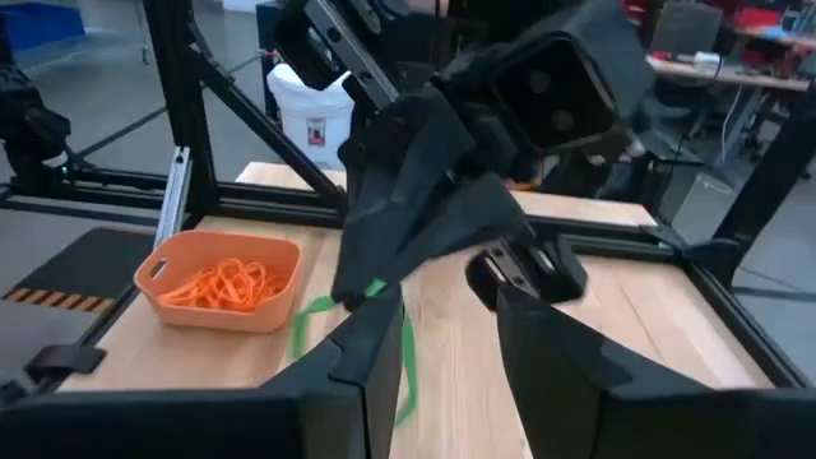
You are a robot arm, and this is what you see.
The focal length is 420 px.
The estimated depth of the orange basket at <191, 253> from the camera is 47 centimetres.
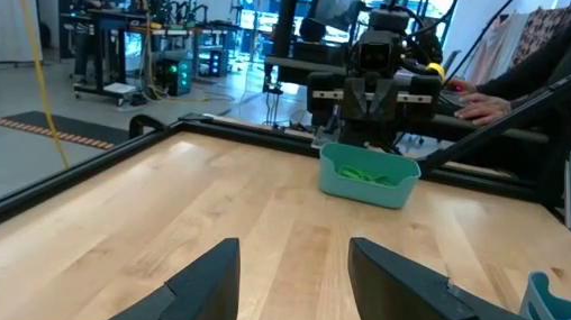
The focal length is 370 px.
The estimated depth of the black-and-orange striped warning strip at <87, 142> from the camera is 314 centimetres.
